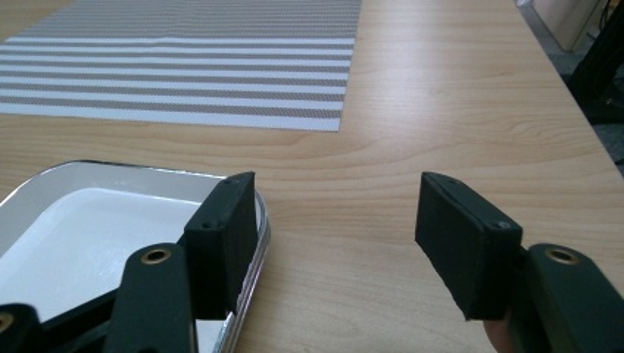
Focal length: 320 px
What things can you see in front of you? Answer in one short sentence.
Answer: I can see a white tray with a shiny rim, a grey and white striped mat, a wooden table and my dark gripper jaws.
What distance is the tray near (149, 172) from the camera at, in inches? Number only.
Answer: 7.4
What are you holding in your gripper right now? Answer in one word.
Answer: Nothing
Report the depth value at the surface at (527, 156). Measure in inches. Number only.
Answer: 8.1
Can you tell how far the surface at (608, 31) is from the camera, in inches? Number only.
Answer: 41.0
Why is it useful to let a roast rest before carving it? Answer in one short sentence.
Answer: Resting helps the meat keep more of its juices when it is cut.
Can you tell how far the surface at (130, 234) is from the camera, in inches? Number only.
Answer: 7.2
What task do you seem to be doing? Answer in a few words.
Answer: Unclear from this photo alone
